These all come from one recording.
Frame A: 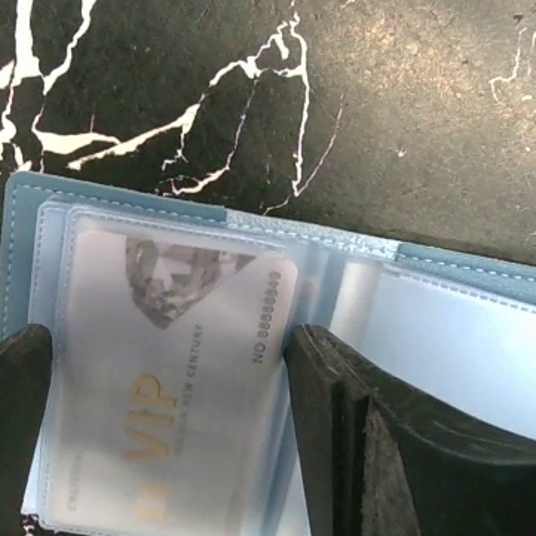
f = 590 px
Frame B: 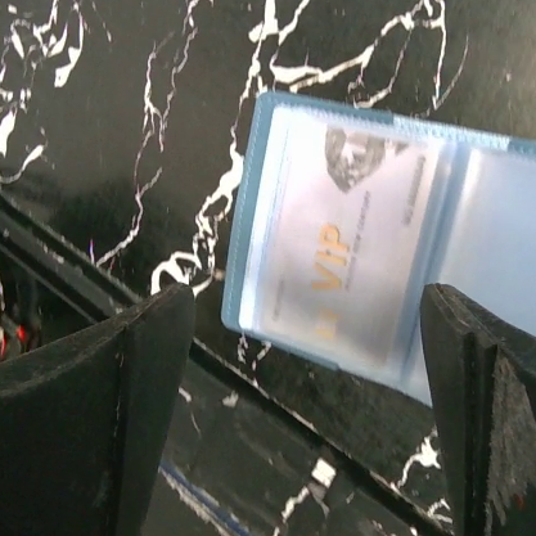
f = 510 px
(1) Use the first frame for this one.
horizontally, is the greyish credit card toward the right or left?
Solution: left
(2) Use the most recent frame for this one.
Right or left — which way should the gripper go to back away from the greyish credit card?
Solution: left
